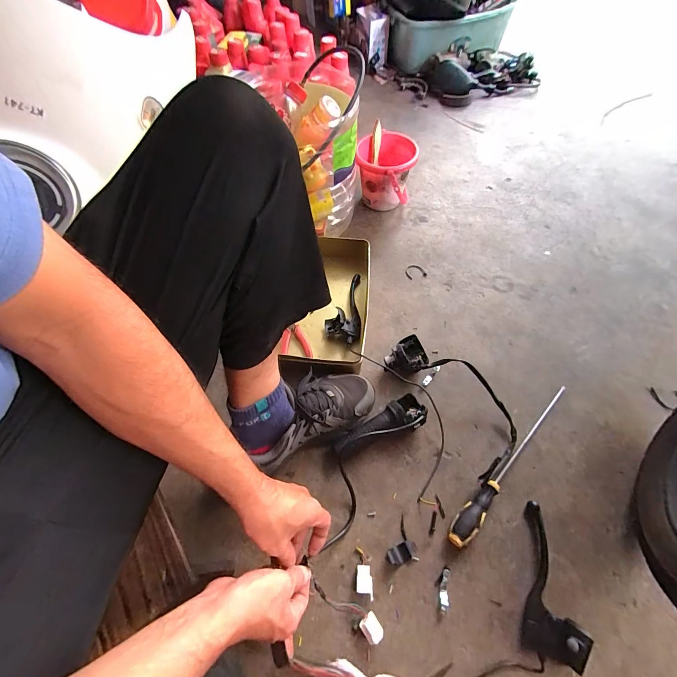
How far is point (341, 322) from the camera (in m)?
0.636
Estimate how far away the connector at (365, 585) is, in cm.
45.8
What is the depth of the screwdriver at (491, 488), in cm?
53.1
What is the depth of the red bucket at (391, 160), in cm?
80.4
